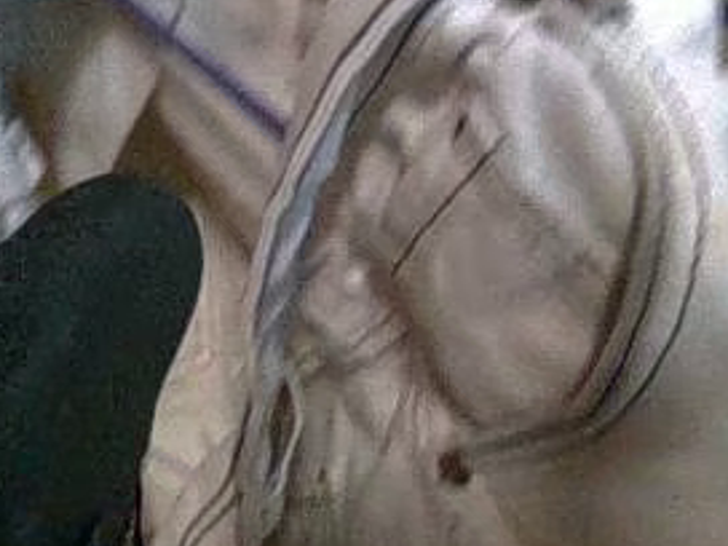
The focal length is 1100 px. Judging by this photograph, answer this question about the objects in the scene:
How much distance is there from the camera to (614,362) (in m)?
0.186

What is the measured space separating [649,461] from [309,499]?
0.360 ft

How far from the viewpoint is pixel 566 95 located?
0.173 m

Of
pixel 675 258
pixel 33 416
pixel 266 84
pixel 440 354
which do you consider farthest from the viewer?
pixel 266 84

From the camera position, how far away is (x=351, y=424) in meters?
0.254

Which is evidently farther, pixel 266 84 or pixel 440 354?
pixel 266 84

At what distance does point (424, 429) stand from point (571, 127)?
0.293 ft

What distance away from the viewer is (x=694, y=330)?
6.80 inches

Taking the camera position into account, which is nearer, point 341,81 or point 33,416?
point 33,416

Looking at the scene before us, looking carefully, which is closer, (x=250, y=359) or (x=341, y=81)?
(x=341, y=81)

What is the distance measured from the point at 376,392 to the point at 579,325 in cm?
6.8

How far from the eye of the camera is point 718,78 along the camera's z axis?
0.179 m

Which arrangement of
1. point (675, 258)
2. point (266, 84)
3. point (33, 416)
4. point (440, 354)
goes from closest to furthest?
point (33, 416) < point (675, 258) < point (440, 354) < point (266, 84)

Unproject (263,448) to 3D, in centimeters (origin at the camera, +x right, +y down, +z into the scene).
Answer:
(-2.4, 4.1, 26.8)

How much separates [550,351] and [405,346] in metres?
0.041

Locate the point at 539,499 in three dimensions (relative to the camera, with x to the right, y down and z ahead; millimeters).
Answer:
(35, 44, 222)

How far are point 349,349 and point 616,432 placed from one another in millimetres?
65

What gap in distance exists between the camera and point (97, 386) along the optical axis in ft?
0.261

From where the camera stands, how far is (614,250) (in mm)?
176

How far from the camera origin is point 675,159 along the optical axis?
6.67 inches

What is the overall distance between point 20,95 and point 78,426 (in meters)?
0.244

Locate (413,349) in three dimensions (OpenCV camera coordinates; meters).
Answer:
(0.010, 0.015, 0.228)

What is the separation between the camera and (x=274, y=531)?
29.3 cm
